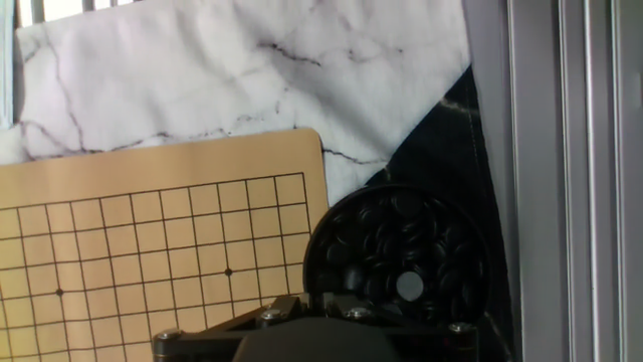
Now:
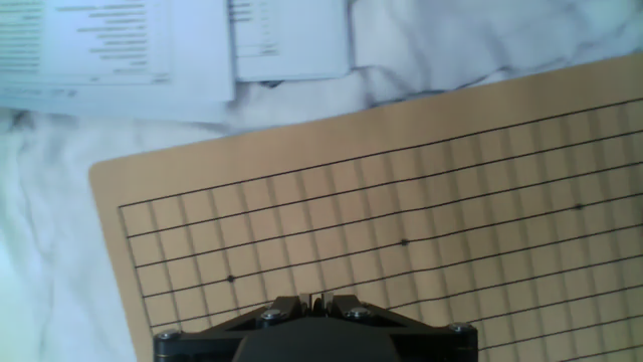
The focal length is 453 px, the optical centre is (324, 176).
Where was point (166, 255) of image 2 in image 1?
out of view
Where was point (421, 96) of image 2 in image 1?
[80, 153]
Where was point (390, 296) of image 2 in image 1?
[41, 343]
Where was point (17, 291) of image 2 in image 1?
out of view
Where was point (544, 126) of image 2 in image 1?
[198, 192]
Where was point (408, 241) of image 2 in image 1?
[63, 292]
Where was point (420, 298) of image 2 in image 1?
[70, 347]
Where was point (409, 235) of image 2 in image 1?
[63, 286]
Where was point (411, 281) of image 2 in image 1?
[63, 330]
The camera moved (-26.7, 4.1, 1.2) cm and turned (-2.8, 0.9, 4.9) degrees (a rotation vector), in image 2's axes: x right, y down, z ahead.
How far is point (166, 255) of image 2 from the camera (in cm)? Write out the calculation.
In image 1: out of view, so can't triangulate
Depth by eye ≈ 34.2 cm
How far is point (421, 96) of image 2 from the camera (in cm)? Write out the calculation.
In image 1: (80, 153)
Lens distortion: small
Without the rotation = (80, 153) rotated by (2.8, -0.9, -4.9) degrees = (68, 152)
Disparity in x = 68 − 421 = -353 px
Pixels from centre = 68 − 324 = -256 px
Depth = (focal length × move right − pixels from centre × move ahead) / disparity = (453 × (-26.7) − (-256) × 1.2) / (-353) = (-12095.1 − (-307.2)) / (-353) = -11787.9 / (-353) = 33.4 cm
